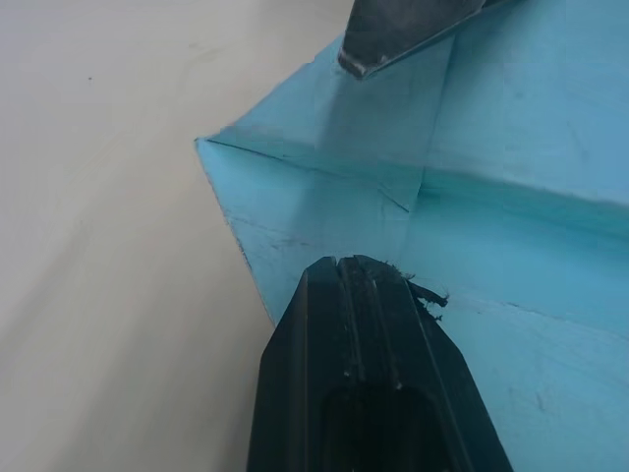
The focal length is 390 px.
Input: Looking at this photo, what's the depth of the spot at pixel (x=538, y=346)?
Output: 87 millimeters
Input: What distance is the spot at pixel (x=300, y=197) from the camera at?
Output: 107 millimeters
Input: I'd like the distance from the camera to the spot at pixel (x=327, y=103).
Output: 103 millimeters
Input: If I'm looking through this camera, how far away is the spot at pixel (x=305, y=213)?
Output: 105 millimeters
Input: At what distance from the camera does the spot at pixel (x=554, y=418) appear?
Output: 83 millimeters
